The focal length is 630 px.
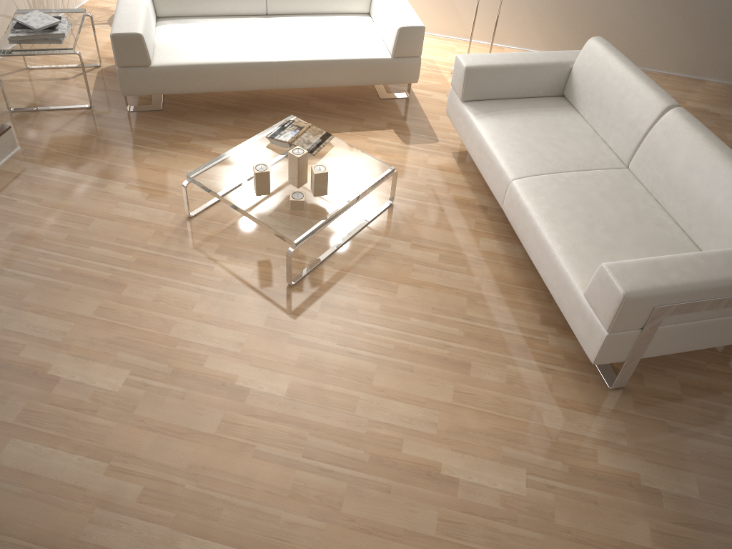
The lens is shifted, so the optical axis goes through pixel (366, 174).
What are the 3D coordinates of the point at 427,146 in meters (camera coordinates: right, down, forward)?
(0.37, -0.17, 3.73)

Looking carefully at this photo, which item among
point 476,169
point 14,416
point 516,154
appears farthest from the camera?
point 476,169

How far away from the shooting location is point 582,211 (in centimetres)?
271

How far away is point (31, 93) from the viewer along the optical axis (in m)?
3.86

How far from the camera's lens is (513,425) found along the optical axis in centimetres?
233

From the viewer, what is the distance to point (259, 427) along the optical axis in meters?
2.25

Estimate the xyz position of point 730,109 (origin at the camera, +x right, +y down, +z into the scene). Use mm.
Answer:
(2536, -450, 4358)

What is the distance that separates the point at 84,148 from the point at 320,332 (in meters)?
1.81

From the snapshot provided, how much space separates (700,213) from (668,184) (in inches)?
8.3

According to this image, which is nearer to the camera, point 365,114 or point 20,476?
point 20,476

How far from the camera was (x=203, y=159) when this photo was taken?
3462mm

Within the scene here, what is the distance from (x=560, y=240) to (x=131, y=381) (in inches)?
69.7

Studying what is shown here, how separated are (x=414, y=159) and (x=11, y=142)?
2.20 metres

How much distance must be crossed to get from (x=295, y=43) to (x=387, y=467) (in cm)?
247

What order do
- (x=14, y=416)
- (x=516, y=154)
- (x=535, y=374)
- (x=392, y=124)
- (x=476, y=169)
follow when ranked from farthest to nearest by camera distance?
(x=392, y=124) → (x=476, y=169) → (x=516, y=154) → (x=535, y=374) → (x=14, y=416)

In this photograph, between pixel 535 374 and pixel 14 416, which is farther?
pixel 535 374

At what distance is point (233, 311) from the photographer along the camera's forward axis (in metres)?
2.65

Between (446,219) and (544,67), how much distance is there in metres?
1.02

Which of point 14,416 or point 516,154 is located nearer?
point 14,416

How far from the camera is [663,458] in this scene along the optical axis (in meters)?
2.27

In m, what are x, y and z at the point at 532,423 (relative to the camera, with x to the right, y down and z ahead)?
(0.62, 0.93, 2.34)

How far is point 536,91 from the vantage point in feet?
11.4

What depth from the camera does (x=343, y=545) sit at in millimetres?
1958
